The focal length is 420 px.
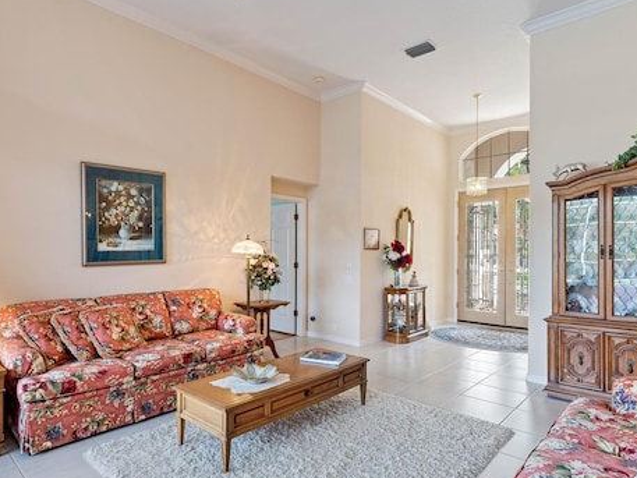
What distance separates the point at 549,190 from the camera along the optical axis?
4529 mm

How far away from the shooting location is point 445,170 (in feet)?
27.5

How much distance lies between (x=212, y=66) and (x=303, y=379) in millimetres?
3884

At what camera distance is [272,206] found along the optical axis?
679 cm

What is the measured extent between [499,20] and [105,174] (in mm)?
4264

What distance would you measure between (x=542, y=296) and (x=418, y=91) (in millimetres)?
3458

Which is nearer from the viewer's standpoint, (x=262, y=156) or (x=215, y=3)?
(x=215, y=3)

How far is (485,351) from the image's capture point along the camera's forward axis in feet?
19.1

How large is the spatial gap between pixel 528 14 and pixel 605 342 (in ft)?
10.6

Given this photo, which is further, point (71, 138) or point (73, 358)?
point (71, 138)

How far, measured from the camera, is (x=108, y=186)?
3.94m

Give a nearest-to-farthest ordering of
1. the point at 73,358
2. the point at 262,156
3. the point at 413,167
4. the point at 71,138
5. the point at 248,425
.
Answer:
the point at 248,425 < the point at 73,358 < the point at 71,138 < the point at 262,156 < the point at 413,167

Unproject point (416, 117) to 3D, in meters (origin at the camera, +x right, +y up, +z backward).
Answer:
(1.62, 2.04, -7.41)

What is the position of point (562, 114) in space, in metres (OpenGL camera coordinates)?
(2.42, 1.23, -4.52)

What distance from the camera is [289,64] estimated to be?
18.1 ft

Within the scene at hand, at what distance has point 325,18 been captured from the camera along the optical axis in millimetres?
4428

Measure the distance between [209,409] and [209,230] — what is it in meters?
2.80

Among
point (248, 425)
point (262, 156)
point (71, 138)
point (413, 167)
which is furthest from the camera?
point (413, 167)

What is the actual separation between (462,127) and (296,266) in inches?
168

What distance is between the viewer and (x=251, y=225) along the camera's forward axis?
548 centimetres

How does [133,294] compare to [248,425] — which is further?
[133,294]

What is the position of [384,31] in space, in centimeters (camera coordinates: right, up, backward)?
(68, 222, -470)

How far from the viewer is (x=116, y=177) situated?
400cm
